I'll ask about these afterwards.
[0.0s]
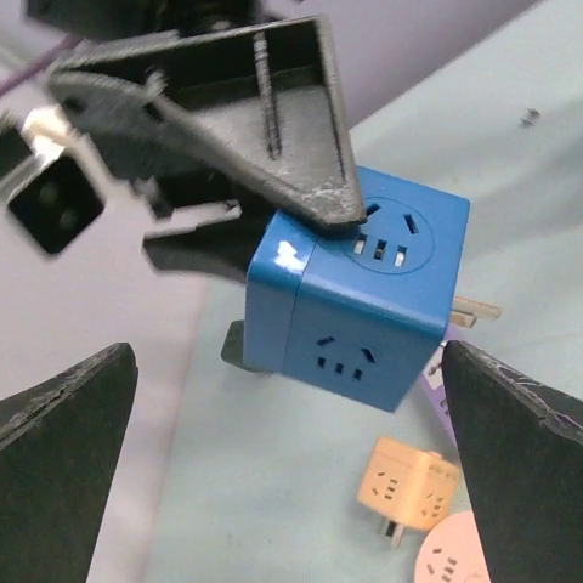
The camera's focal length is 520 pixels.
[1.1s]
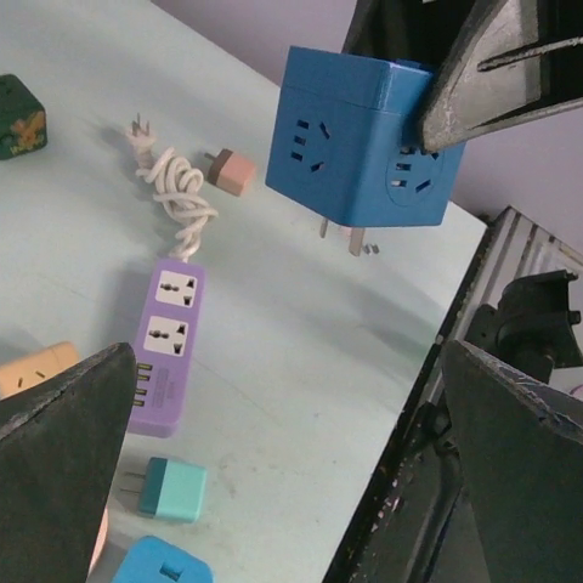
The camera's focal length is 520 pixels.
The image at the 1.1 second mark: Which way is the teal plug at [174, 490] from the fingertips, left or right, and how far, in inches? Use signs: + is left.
3.5
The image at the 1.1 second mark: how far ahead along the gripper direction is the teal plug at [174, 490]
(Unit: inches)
2.1
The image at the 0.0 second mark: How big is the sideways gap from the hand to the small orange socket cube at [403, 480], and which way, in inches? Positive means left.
-3.4
